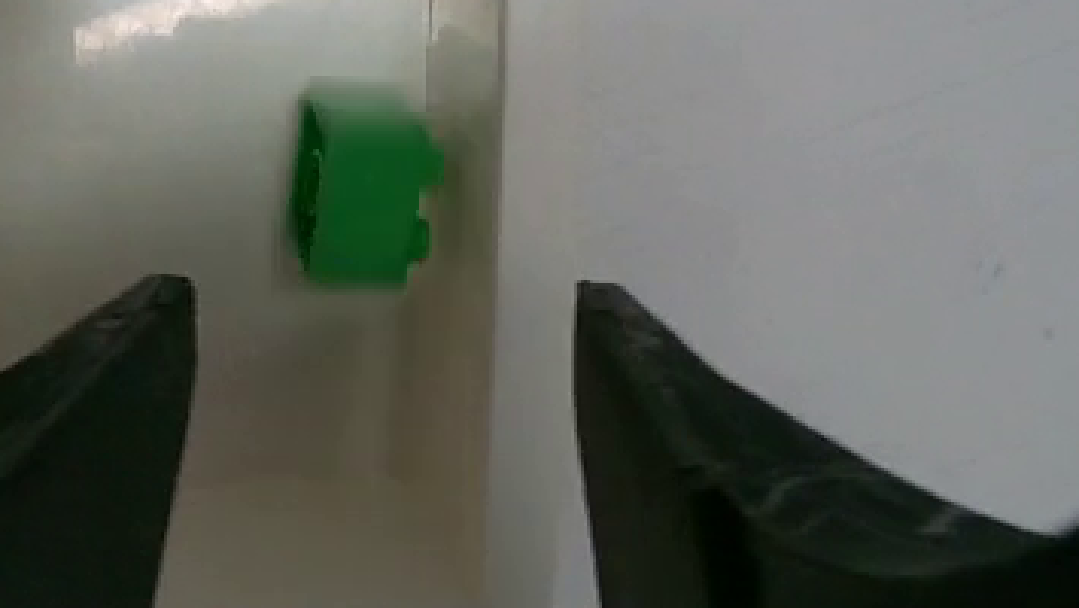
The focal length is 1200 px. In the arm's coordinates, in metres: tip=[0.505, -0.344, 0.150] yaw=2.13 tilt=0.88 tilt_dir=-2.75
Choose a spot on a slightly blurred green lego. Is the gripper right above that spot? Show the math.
Slightly blurred green lego: pixel (360, 190)
Spot straight below the gripper: (303, 244)
Offset right in the picture ≈ 0.011 m
Offset up in the picture ≈ 0.011 m
Picture right, in the arm's axes = (cos(yaw), sin(yaw)) = (cos(2.13), sin(2.13)) = (-0.531, 0.848)
Picture up, in the arm's axes = (-sin(yaw), cos(yaw)) = (-0.848, -0.531)
Move = offset right × picture right + offset up × picture up = 0.011 × (-0.531, 0.848) + 0.011 × (-0.848, -0.531) = (-0.015, 0.003) m
Target = tip + move = (0.505, -0.344) + (-0.015, 0.003) = (0.490, -0.341) m
Length of the move = √((-0.015)² + 0.003²) = 0.015 m
Lined up (within 0.02 m)? 0.015 < 0.02, so yes
